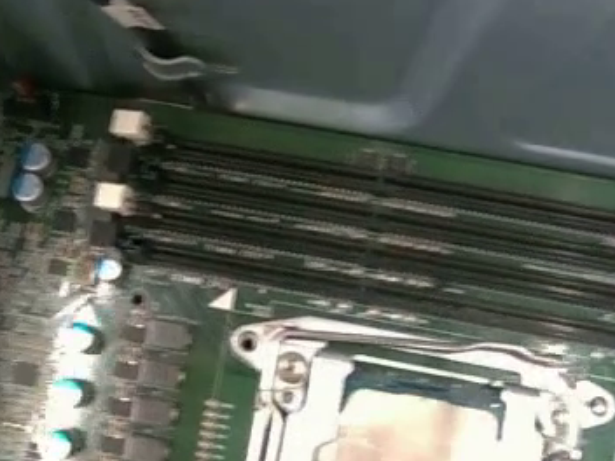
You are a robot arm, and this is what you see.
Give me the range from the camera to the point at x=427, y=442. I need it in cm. 17.9 centimeters
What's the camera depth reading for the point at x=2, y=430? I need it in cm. 17.8 centimeters
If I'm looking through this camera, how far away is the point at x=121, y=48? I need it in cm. 17.7 centimeters
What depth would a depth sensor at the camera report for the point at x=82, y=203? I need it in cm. 19.4 centimeters
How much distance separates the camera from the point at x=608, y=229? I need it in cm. 20.1 centimeters
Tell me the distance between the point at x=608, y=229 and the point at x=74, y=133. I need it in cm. 15.3 centimeters
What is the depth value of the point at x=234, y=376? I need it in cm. 18.6 centimeters
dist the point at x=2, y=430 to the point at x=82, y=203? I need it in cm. 6.7 centimeters
